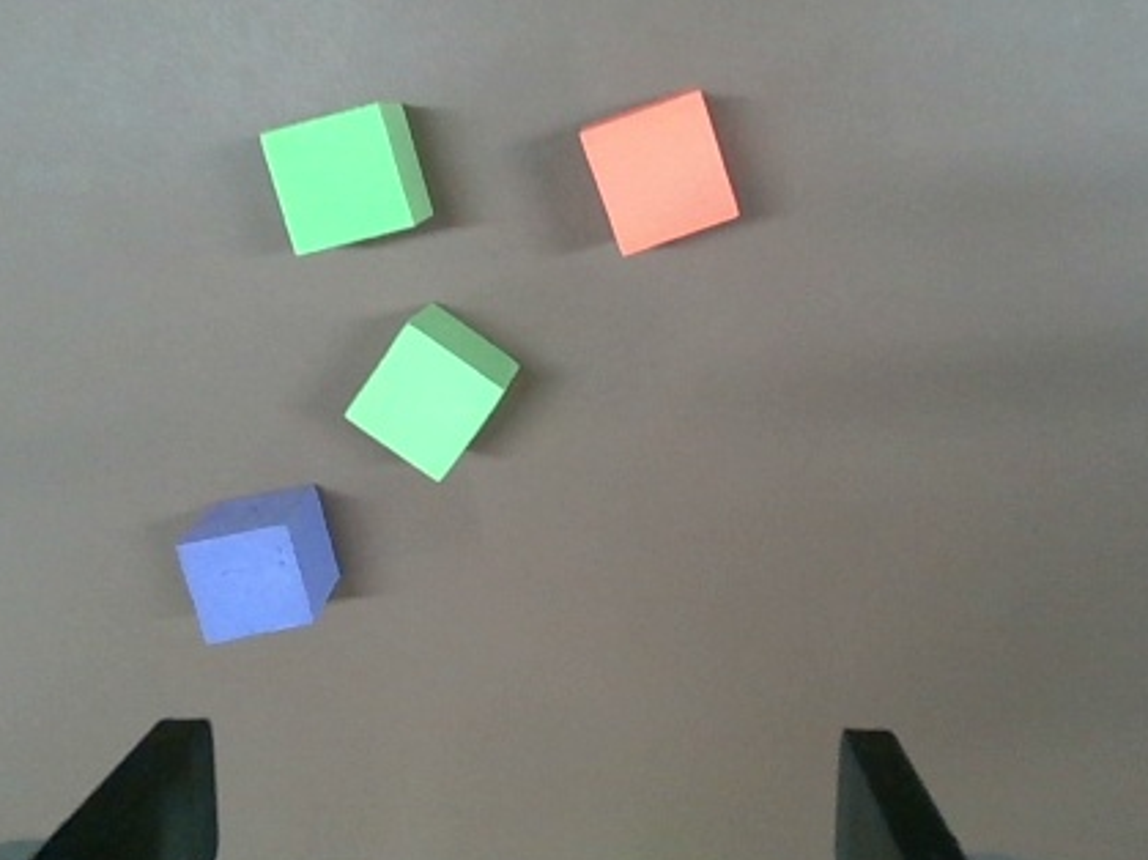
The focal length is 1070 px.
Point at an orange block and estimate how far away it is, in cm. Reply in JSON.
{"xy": [656, 168], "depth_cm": 50.7}
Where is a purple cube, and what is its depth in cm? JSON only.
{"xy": [256, 562], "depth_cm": 56.3}
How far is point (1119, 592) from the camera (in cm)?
62.4
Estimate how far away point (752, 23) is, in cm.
54.6
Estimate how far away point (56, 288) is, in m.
0.58
